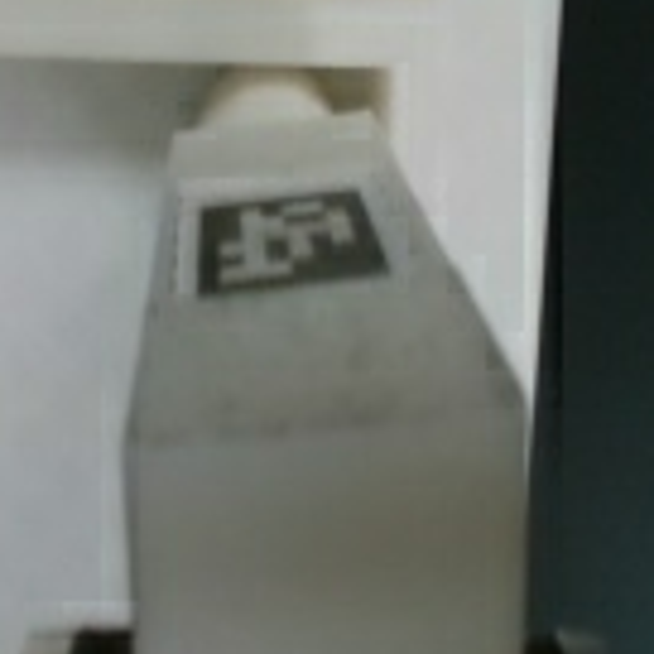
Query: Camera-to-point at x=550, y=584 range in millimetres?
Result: Approximately 179 mm.
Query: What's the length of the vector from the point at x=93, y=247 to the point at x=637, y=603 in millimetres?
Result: About 130 mm, straight-line.
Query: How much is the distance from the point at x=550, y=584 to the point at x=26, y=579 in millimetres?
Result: The distance is about 117 mm.
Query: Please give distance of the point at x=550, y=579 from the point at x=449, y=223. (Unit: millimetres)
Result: Best guess: 70 mm.
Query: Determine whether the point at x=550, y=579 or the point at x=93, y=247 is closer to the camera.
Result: Looks like the point at x=93, y=247.
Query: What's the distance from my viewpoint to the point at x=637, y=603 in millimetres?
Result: Estimated at 183 mm.
